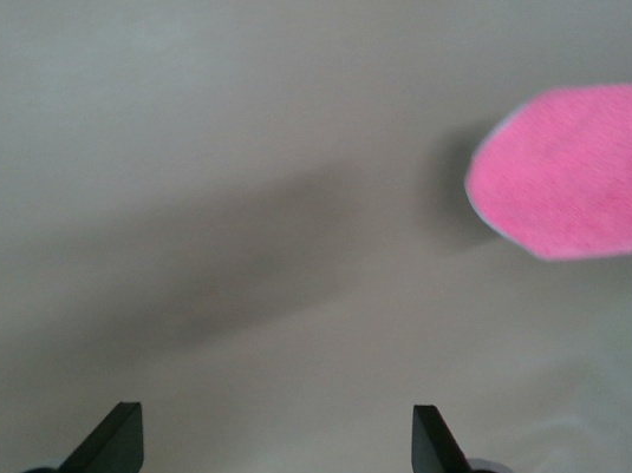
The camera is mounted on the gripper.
Between the point at x=477, y=263 and the point at x=399, y=46, the one that lies farther from the camera is the point at x=477, y=263.
The depth of the point at x=487, y=432 is 644 mm.
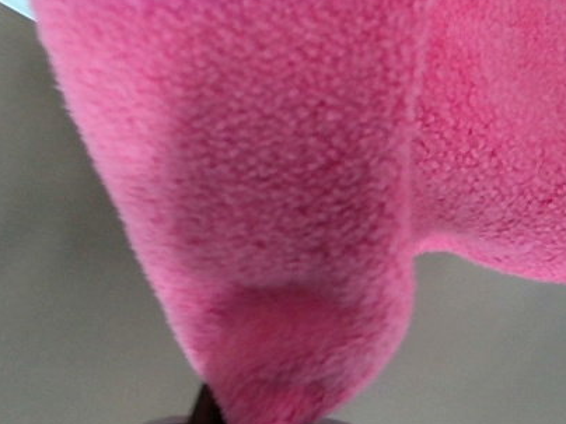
Between the point at x=104, y=42 and the point at x=491, y=130, the one that lies farther from the camera is the point at x=491, y=130.
The depth of the point at x=63, y=326 is 247 mm.
